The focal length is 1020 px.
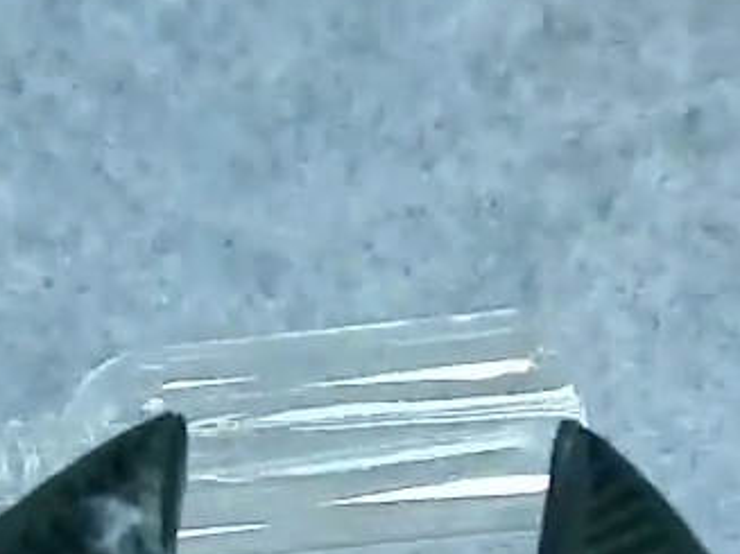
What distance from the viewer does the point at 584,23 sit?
184mm

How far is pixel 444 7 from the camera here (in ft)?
0.592

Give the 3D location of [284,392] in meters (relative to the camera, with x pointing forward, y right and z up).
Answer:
(0.212, -0.018, -0.024)

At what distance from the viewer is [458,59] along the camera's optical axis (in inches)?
7.28

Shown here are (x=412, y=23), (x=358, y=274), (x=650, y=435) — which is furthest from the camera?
(x=650, y=435)

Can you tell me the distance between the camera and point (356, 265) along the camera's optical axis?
20.1cm

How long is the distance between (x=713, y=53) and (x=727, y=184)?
0.026 meters

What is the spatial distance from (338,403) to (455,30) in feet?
0.264

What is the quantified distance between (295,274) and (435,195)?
3.1 cm

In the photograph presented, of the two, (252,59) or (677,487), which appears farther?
(677,487)

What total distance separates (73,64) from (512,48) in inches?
3.10

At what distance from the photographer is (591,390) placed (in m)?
0.218

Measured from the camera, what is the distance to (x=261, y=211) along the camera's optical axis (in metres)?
0.194

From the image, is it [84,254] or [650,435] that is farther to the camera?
[650,435]

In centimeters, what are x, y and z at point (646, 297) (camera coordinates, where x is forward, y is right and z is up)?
(21.0, 5.5, -0.4)

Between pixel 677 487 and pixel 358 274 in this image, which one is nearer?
pixel 358 274

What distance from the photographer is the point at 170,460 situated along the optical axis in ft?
0.377

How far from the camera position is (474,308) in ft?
0.680

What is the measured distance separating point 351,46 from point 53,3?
2.09 inches

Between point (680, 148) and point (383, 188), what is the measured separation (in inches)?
2.19

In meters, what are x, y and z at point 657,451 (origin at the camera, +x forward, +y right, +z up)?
(0.226, 0.061, -0.037)

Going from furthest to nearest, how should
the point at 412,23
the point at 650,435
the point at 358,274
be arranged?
1. the point at 650,435
2. the point at 358,274
3. the point at 412,23

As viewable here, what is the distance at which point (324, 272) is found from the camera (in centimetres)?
20.1
